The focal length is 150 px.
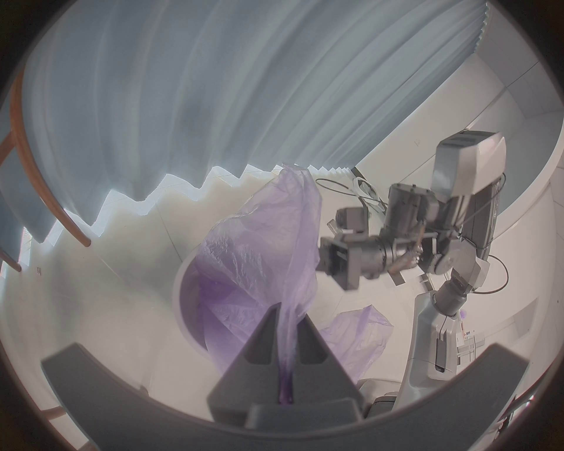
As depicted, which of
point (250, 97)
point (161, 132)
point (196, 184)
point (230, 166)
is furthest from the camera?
point (230, 166)

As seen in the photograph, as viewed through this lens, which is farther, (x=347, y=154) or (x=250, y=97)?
(x=347, y=154)

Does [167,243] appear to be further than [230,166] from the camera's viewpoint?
No

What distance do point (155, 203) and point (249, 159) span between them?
37.3 cm

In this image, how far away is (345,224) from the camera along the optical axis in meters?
0.216

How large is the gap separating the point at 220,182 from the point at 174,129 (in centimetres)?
31.0

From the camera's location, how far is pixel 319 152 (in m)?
0.908

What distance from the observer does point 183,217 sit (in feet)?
1.471

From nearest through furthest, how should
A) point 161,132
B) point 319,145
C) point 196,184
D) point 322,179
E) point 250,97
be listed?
point 161,132, point 250,97, point 196,184, point 319,145, point 322,179

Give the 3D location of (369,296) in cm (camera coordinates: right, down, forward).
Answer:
(52.3, 42.5, 77.6)

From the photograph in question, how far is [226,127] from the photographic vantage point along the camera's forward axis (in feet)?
1.419

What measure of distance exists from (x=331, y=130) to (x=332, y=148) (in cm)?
21.4

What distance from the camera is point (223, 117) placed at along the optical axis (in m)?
0.309

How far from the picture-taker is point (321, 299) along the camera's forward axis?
59.1 centimetres

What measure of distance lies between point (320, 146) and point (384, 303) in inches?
43.75

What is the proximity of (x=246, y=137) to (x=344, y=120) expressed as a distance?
1.961 feet

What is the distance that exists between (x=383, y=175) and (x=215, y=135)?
1845mm

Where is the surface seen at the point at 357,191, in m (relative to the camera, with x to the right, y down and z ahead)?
(0.782, -0.356, 1.455)

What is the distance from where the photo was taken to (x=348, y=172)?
1.645m

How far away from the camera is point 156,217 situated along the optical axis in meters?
0.395

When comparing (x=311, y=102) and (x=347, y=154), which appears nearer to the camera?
(x=311, y=102)

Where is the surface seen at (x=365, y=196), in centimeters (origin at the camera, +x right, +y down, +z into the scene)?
(87.5, -30.3, 144.5)

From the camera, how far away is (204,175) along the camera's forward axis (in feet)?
1.531
